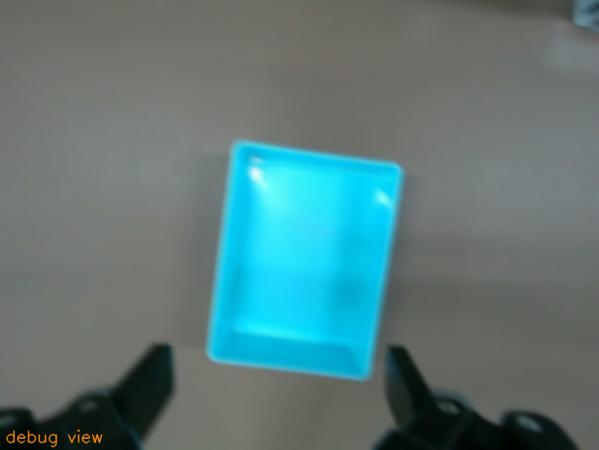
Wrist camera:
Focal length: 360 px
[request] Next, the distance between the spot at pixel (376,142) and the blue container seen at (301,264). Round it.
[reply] ~10 inches
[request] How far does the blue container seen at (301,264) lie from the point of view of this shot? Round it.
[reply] Roughly 25 inches from the viewpoint.
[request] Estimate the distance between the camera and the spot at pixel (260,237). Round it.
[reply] 24 inches from the camera.
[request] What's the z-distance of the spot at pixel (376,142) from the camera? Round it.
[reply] Its depth is about 24 inches.
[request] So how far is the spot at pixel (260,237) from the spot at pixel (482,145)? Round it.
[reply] Looks like 16 inches.
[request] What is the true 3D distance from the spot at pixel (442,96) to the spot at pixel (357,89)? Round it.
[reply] That's roughly 6 inches.
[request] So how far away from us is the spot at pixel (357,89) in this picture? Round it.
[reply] Roughly 24 inches.
